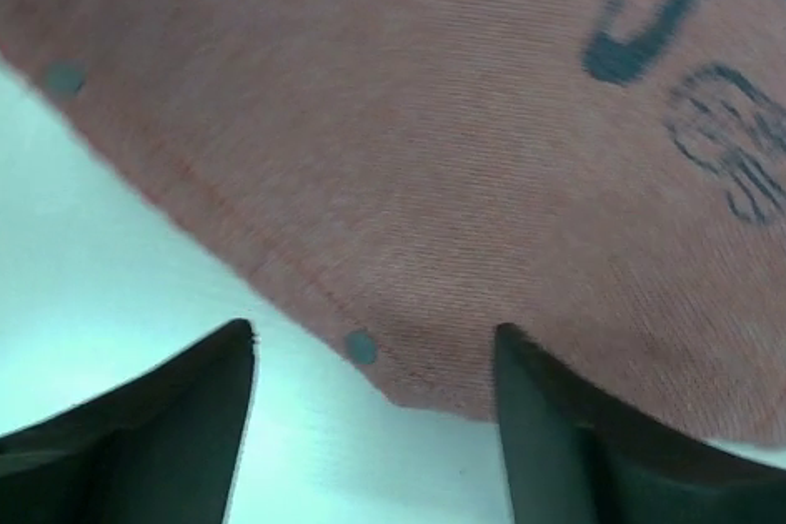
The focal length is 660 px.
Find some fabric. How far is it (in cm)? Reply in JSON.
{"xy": [590, 103], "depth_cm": 21.6}
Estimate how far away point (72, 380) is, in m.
0.24
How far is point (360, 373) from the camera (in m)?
0.23
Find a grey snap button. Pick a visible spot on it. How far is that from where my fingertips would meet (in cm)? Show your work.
Where the fingertips would meet: at (370, 337), depth ~ 14.9 cm
Grey snap button: at (65, 79), depth ~ 22.5 cm
Forward = object depth - fingertip depth = 22.5 - 14.9 = 7.6 cm
Right of the fingertips ~ -10.9 cm
Down from the fingertips ~ -7.9 cm
Straight-line distance = sqrt(forward**2 + right**2 + down**2) = sqrt(7.6**2 + (-10.9)**2 + (-7.9)**2) = 15.5 cm
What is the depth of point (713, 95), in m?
0.21
